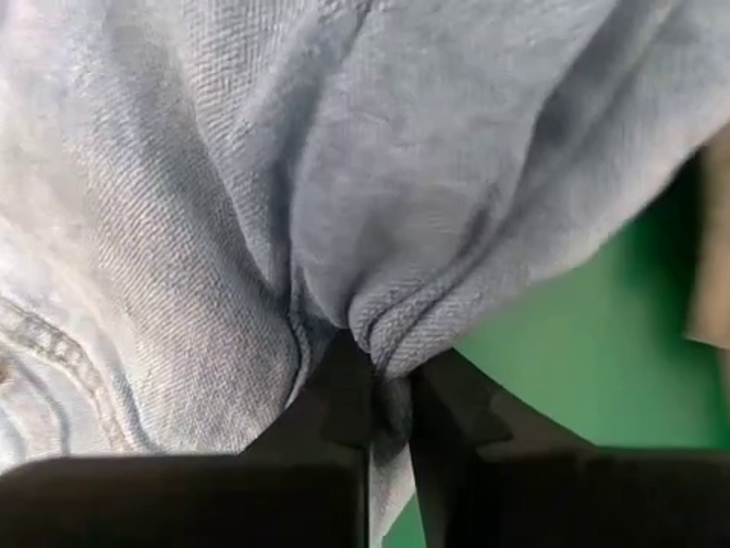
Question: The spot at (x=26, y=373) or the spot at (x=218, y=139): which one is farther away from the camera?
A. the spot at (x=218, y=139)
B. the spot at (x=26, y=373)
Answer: B

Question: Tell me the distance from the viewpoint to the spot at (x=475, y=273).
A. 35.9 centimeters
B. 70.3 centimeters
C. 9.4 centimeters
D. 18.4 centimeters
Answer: C

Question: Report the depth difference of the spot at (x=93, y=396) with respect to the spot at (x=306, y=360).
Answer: 2.5 centimeters

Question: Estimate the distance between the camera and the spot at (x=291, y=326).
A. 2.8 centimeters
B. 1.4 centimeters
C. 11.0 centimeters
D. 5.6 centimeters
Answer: C

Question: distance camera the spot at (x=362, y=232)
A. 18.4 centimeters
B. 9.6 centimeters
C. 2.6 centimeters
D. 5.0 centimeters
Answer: B

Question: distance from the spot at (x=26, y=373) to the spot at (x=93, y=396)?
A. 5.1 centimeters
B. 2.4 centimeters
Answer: B

